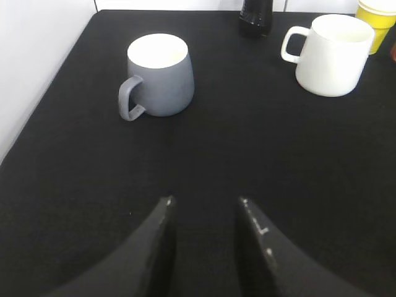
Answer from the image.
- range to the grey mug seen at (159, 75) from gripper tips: 10.3 inches
